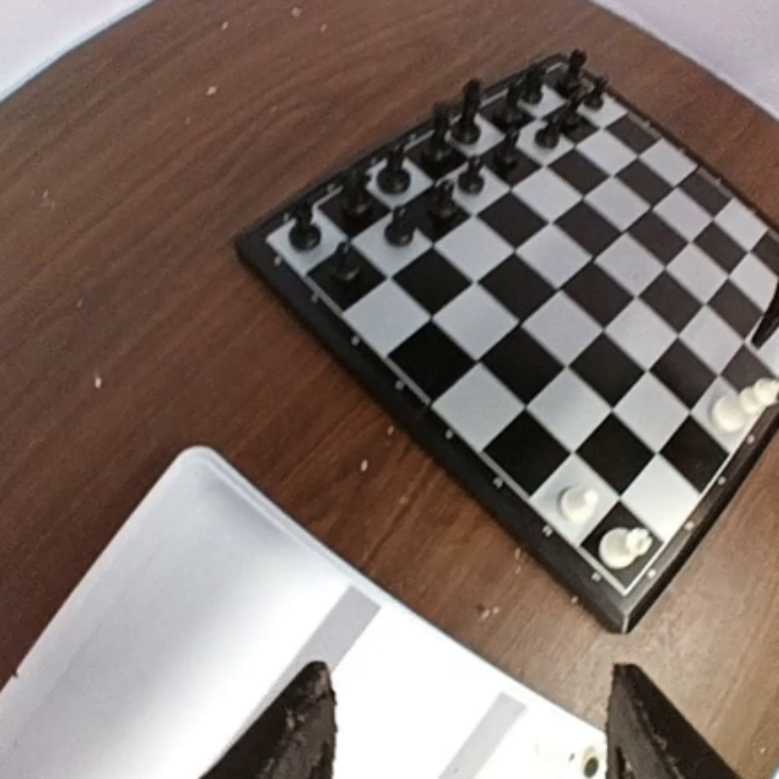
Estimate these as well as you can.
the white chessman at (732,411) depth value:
30 centimeters
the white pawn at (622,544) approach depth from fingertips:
15 centimeters
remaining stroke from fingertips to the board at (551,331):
22 centimeters
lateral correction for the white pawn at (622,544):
right
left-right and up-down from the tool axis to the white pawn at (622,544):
right: 7 centimeters, then down: 9 centimeters
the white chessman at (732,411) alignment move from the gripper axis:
right: 14 centimeters, then down: 5 centimeters
